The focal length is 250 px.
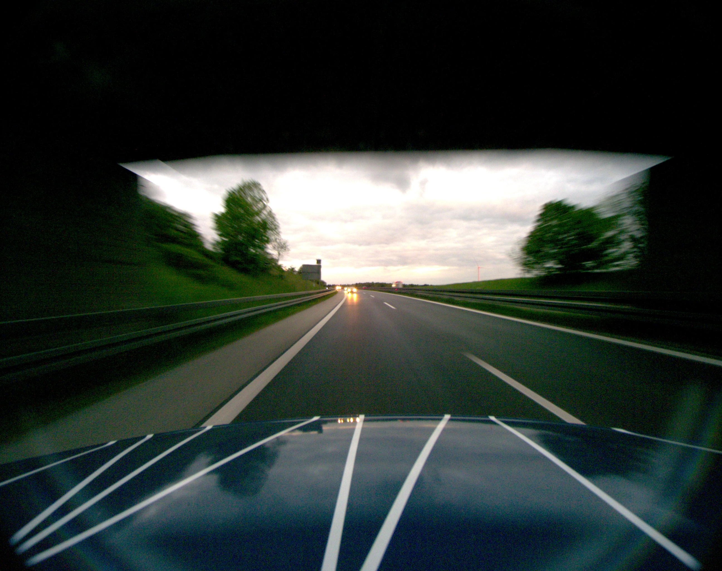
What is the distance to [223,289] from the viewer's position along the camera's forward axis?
17.5m

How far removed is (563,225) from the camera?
99.7ft

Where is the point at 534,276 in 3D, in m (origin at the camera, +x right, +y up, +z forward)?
(27.44, 1.87, 40.32)

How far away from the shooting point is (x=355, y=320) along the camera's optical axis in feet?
39.5

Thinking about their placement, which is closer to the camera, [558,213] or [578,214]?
[578,214]

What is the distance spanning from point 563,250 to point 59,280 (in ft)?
128

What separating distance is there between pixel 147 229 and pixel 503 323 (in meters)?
12.9

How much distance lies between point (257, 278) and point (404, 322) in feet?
67.0

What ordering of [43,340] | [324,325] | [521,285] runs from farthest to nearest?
[521,285] > [324,325] > [43,340]

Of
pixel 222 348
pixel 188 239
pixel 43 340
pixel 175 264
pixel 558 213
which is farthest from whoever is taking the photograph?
pixel 558 213

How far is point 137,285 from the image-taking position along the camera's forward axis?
7.98m

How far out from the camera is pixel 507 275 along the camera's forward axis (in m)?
50.9

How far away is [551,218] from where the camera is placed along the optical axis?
33.4 meters

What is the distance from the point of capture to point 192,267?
16.7m

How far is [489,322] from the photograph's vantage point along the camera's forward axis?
9976mm

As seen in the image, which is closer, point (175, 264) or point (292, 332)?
point (292, 332)

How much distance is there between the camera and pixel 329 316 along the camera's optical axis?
1404 centimetres

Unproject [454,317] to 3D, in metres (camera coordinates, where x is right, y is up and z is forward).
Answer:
(4.27, -1.33, 11.80)

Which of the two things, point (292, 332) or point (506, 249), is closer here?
point (292, 332)

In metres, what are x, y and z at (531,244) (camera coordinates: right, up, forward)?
(22.66, 5.80, 34.01)

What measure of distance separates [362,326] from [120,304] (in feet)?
25.4

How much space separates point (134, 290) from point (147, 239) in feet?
5.59

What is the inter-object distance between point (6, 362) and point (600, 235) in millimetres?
41764
